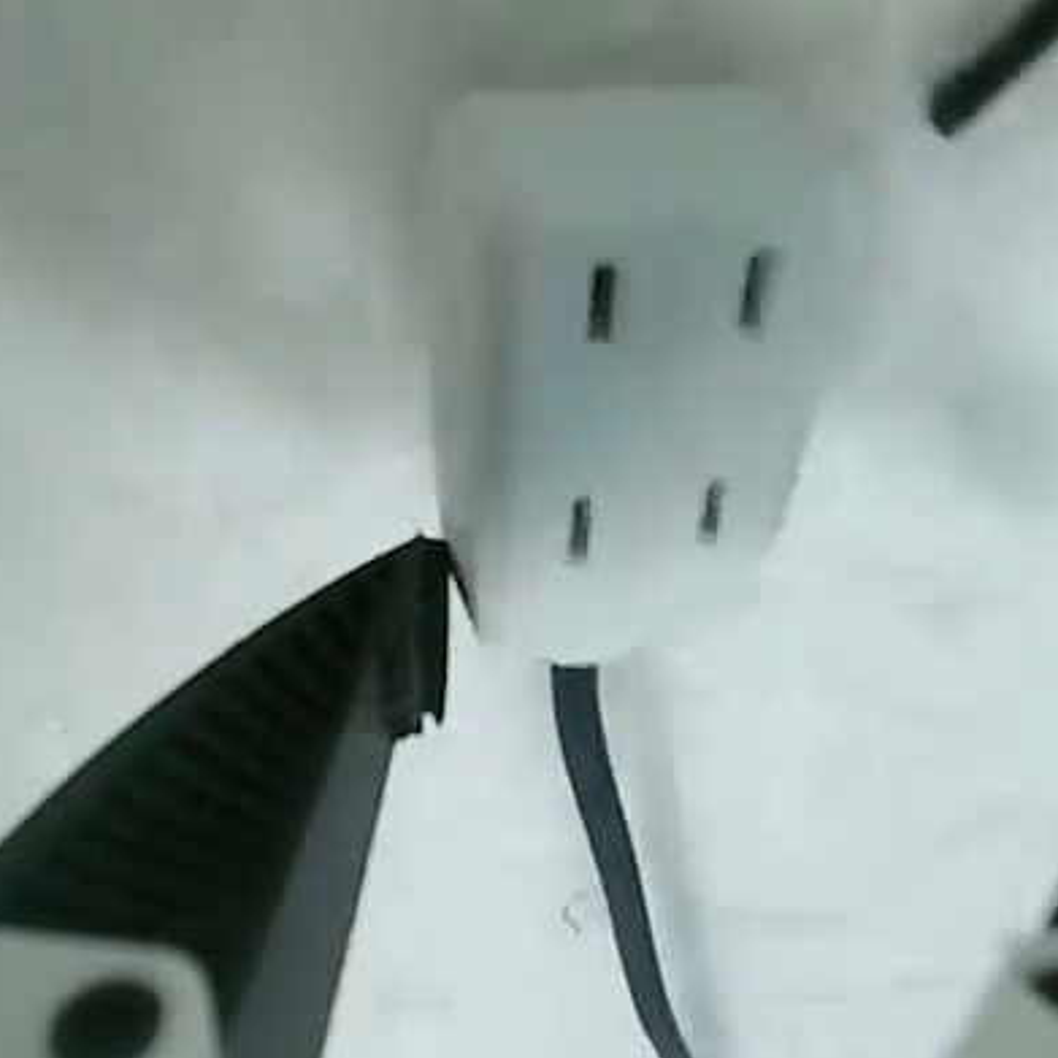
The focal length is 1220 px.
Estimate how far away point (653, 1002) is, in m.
0.188
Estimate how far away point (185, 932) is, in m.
0.082
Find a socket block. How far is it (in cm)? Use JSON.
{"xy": [634, 377], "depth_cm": 10.4}
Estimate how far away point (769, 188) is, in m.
0.097
